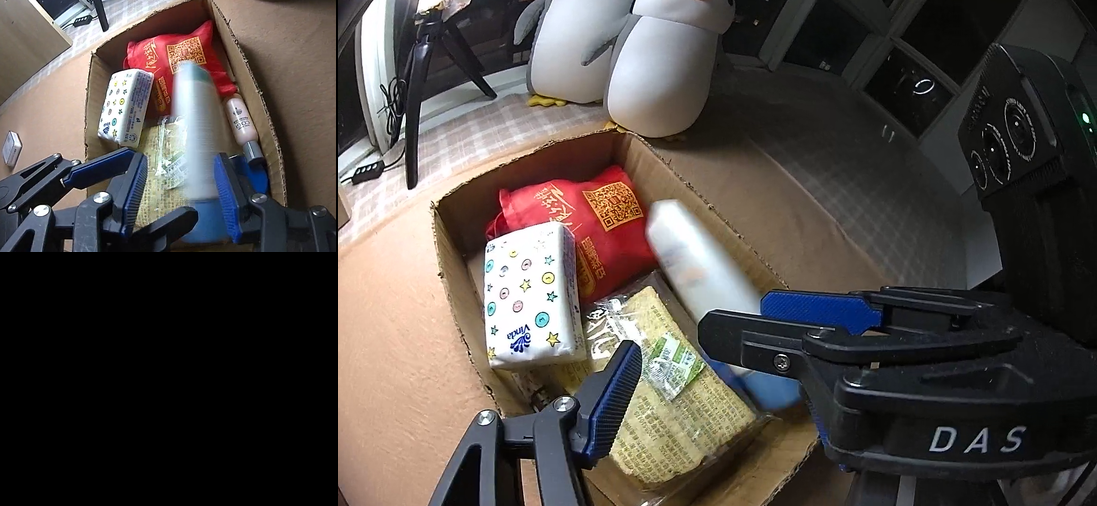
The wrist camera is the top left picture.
If you measured the white Vinda tissue pack at (126, 107) with a tape, what would you get along its longest side (centimeters)? No need to be exact. 8
What is the distance between the camera and the white Vinda tissue pack at (126, 107) (centimeters)? No need to be exact. 19
Which one is closer up, the red bag at (185, 61) or the small pink tube at (240, 121)? small pink tube
Okay, the open cardboard box at (269, 128) versus the small white box at (10, 149): which one's closer to the camera? open cardboard box
